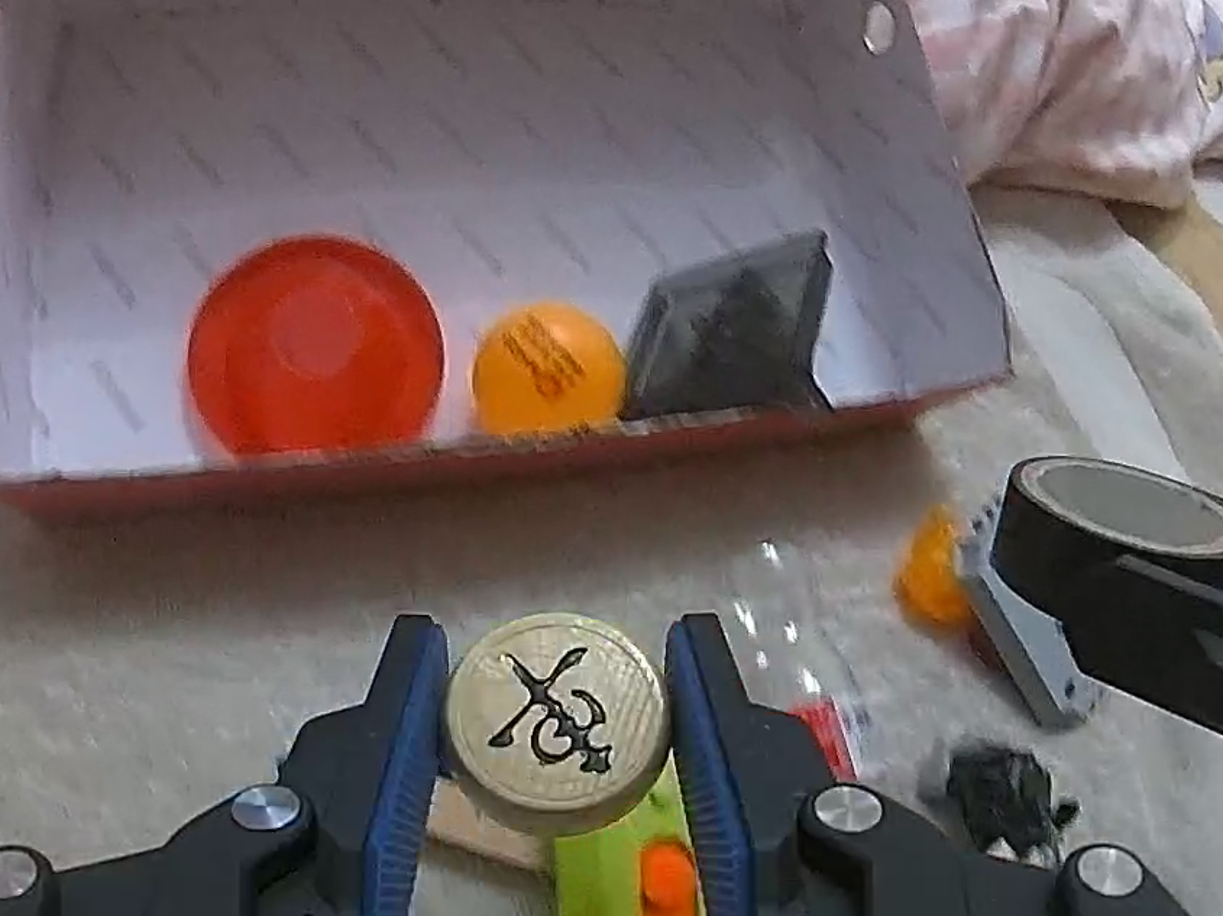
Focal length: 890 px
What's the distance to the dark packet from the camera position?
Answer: I'd estimate 23.4cm.
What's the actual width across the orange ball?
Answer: It measures about 3.8cm.
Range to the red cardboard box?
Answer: 19.5cm or so.
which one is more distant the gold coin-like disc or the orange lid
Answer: I'd go with the orange lid.
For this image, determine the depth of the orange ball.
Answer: The depth is 21.4cm.
